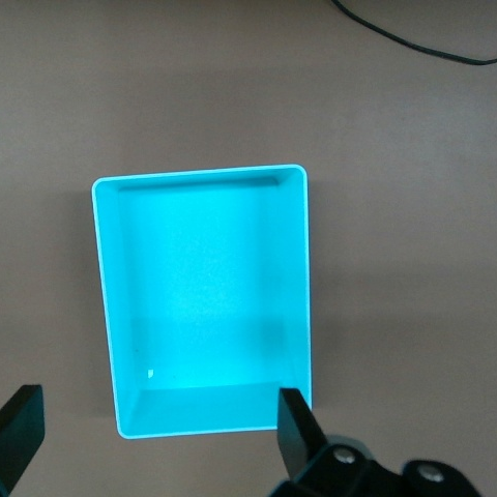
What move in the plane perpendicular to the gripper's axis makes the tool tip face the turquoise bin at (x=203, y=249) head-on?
Slide 3.2 centimetres right and 1.5 centimetres up.
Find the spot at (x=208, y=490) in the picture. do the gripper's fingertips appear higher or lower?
The gripper's fingertips are higher in the picture.
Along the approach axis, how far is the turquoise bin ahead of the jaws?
It's 39.8 centimetres.
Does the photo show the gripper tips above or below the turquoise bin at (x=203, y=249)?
In the photo, the gripper tips are below the turquoise bin at (x=203, y=249).
